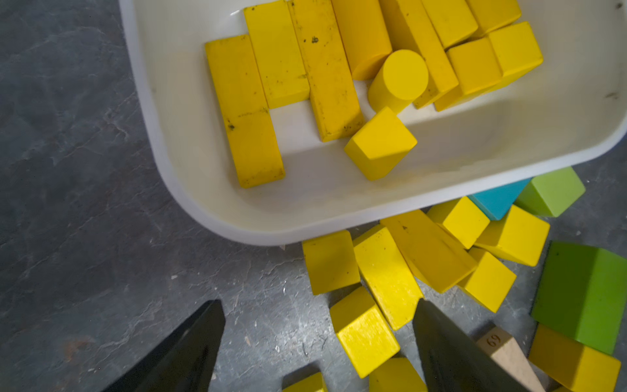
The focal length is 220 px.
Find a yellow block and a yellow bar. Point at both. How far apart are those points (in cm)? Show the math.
Yellow block: at (255, 153), depth ≈ 14.0 cm
Yellow bar: at (268, 19), depth ≈ 14.5 cm
Offset across the image ≈ 8.4 cm
Depth offset = 14.5 - 14.0 = 0.5 cm
Straight-line distance = √(offset across the image² + depth offset²) = √(8.4² + 0.5²) = 8.4 cm
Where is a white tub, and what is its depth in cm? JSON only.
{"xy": [549, 123], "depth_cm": 13.8}
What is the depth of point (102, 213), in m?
0.148
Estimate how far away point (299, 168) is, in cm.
15.6
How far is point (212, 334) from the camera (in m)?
0.088
